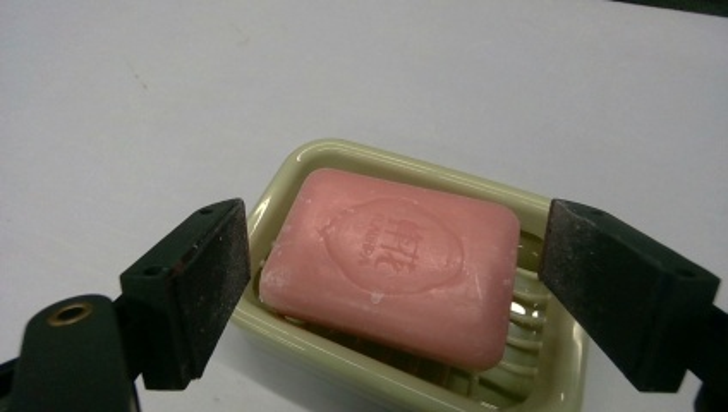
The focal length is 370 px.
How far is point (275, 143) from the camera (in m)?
0.20
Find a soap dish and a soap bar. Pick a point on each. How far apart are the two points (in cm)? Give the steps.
Soap dish: pixel (534, 381), depth ~ 11.3 cm
Soap bar: pixel (390, 266), depth ~ 11.4 cm
Difference across the image ~ 5.6 cm
Depth difference = 11.4 - 11.3 = 0.1 cm
Total distance = sqrt(difference across the image**2 + depth difference**2) = sqrt(5.6**2 + 0.1**2) = 5.6 cm
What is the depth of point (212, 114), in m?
0.22
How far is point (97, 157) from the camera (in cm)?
20.7
